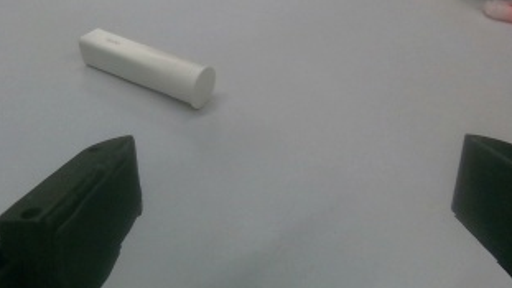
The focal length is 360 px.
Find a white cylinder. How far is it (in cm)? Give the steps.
Location: (147, 66)
Endpoints: (79, 44), (213, 91)
Apparent span = √((213 − 79)² + (91 − 44)²) = 142 px
Actual span ≈ 9.0 cm
Depth = focal length × actual span ÷ apparent span = 360 × 9.0 ÷ 142 = 22.8 cm
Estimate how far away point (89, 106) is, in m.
0.21
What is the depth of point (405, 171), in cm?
20.1
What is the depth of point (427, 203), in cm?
18.7
